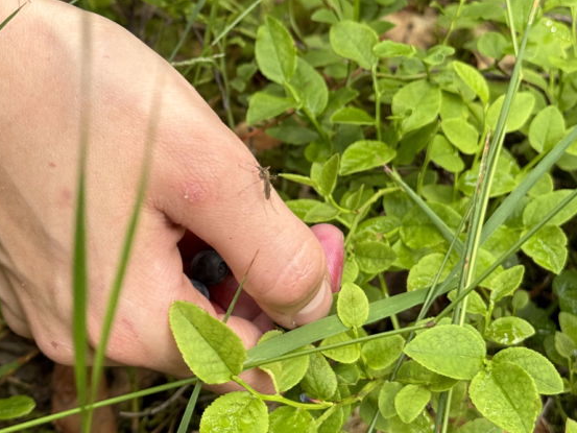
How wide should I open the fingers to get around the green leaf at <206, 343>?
1.2 cm
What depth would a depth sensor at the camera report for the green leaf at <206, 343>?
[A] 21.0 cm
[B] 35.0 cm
[A] 21.0 cm
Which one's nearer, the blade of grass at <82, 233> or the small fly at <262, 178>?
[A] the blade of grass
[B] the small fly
[A] the blade of grass
